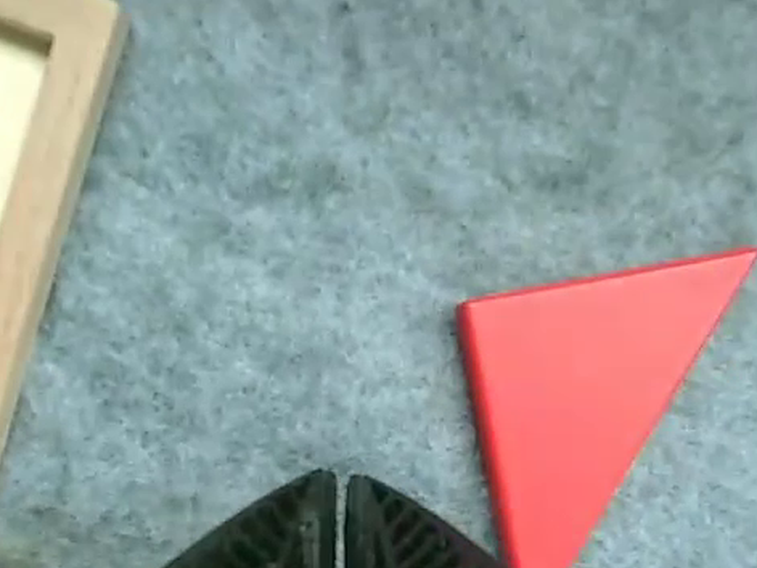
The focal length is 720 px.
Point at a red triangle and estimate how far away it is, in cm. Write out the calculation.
Position in the image: (579, 362)
Edges: (458, 309), (653, 426)
Size in pixels = √((653 - 458)² + (426 - 309)²) = 227 px
Physical size ≈ 5.1 cm
Distance = focal length × physical size / size in pixels = 720 × 5.1 / 227 = 16.2 cm
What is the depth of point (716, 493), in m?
0.17
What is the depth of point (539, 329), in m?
0.15
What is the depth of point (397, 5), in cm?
15.0
